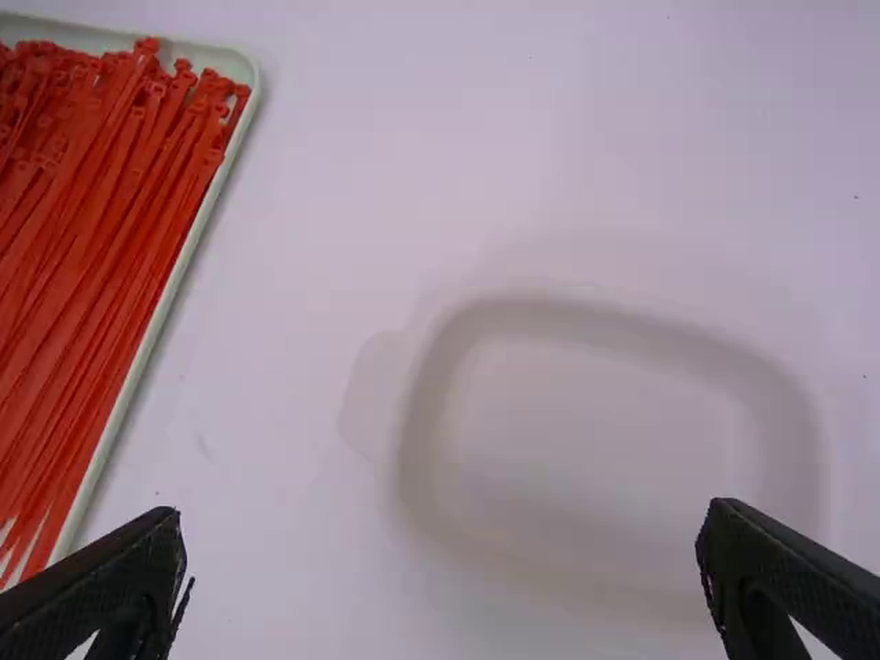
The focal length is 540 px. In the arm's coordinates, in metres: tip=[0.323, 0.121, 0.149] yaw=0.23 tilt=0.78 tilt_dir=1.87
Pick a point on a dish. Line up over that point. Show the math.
Dish: pixel (607, 311)
Going straight down, the gripper lands at: (475, 523)
Gap right in the image ~ 0.075 m
Gap up in the image ~ 0.109 m
Image right, in the arm's axes = (cos(yaw), sin(yaw)) = (cos(0.23), sin(0.23)) = (0.974, 0.228)
Image up, in the arm's axes = (-sin(yaw), cos(yaw)) = (-0.228, 0.974)
Move = gap right * image right + gap up * image up = 0.075 * (0.974, 0.228) + 0.109 * (-0.228, 0.974) = (0.048, 0.123) m
New position = tip + move = (0.323, 0.121) + (0.048, 0.123) = (0.371, 0.244) m
Distance to move = sqrt(0.048**2 + 0.123**2) = 0.132 m
Lined up before the move (within 0.02 m)? 0.132 >= 0.02, so no
